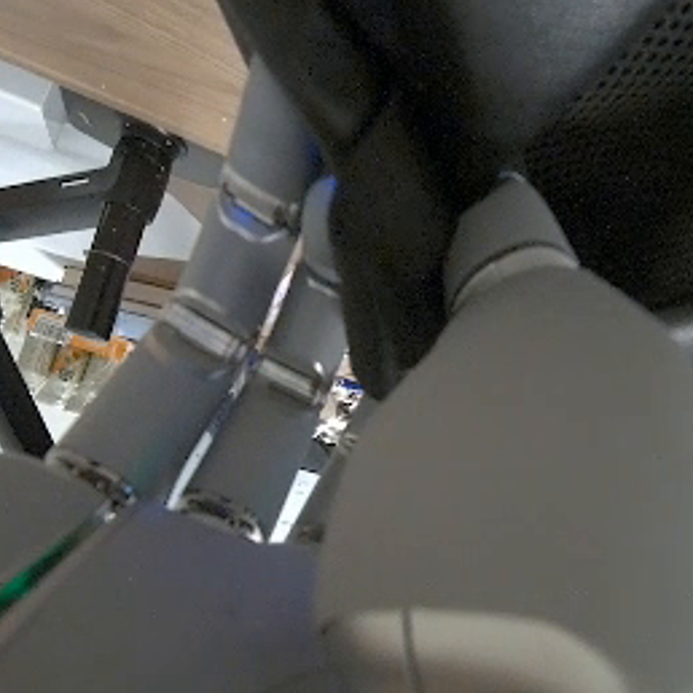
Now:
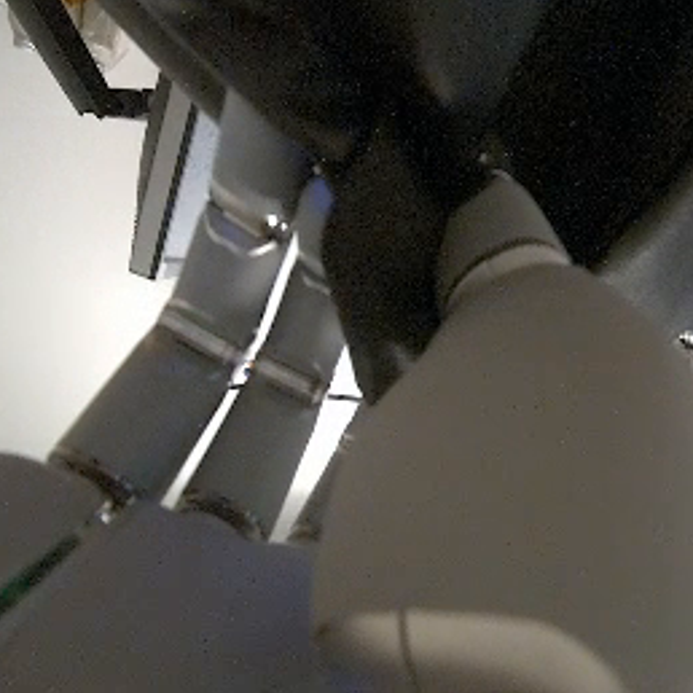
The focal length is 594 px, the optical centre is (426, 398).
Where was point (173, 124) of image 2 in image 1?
hidden
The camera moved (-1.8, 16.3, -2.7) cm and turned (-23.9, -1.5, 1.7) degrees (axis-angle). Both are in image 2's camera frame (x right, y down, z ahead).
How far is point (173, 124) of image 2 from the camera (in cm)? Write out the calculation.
Match in image 1: hidden, so can't triangulate
Depth by eye ~ 53.4 cm
